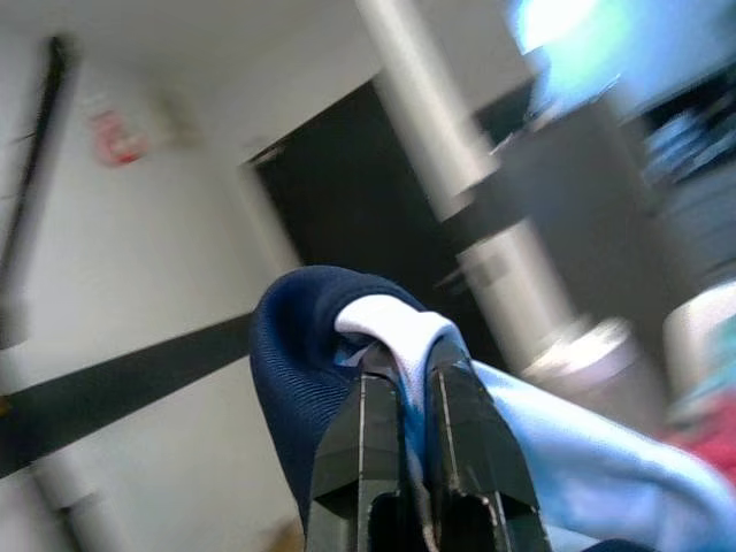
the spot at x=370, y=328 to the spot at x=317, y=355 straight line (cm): 2
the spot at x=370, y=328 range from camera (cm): 10
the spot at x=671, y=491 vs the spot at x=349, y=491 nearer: spot at x=349, y=491
